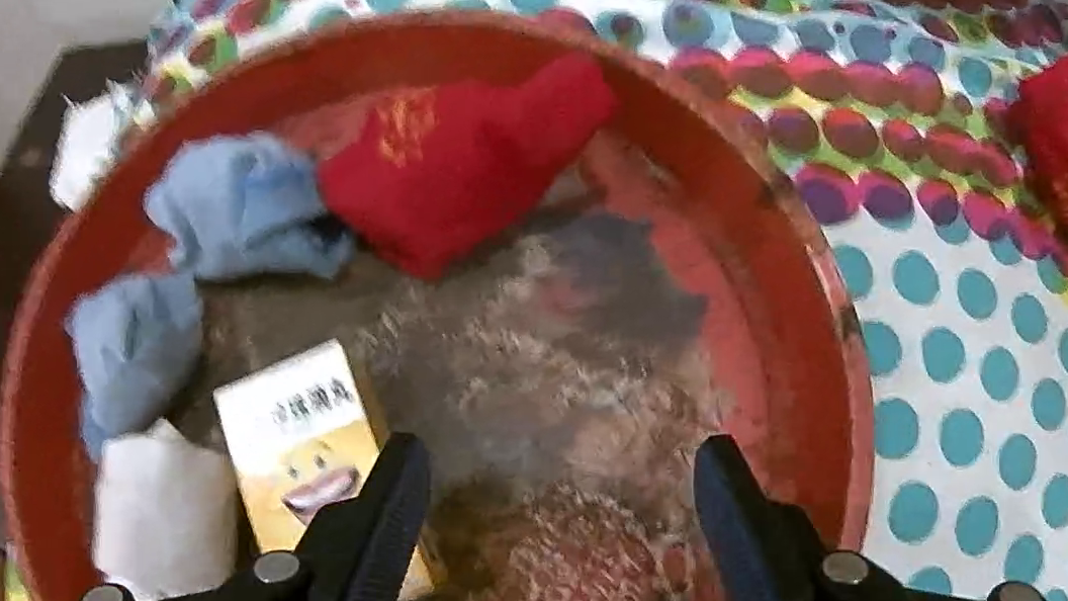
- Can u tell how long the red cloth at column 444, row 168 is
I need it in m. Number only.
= 0.103
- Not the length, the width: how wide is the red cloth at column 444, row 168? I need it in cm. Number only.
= 5.6
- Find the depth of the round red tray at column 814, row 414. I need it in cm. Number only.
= 19.9
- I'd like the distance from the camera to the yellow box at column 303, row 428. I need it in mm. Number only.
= 183
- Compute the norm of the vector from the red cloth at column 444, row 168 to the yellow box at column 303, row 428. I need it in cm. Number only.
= 9.6
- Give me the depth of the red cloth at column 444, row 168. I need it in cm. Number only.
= 19.9
